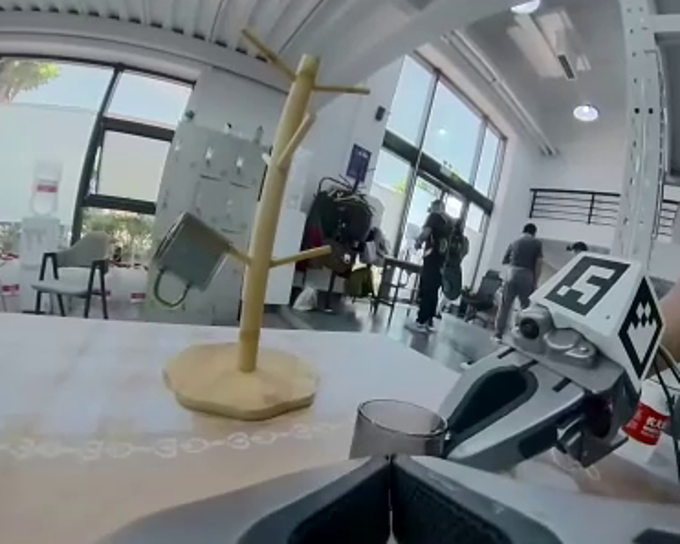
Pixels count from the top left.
- proximity winner the spot at (x=492, y=242) vs the spot at (x=252, y=354): the spot at (x=252, y=354)
- nearer to lens (the spot at (x=541, y=174) / the spot at (x=292, y=347)): the spot at (x=292, y=347)
- direct distance the spot at (x=492, y=242)–the spot at (x=252, y=354): 20.6 feet
- measured depth of the spot at (x=413, y=380): 1.2 feet
- depth reading for the spot at (x=437, y=127): 15.5 feet
- the spot at (x=263, y=138) distance from lens: 9.3 feet
- the spot at (x=413, y=380) distance from the spot at (x=263, y=138): 10.1 feet
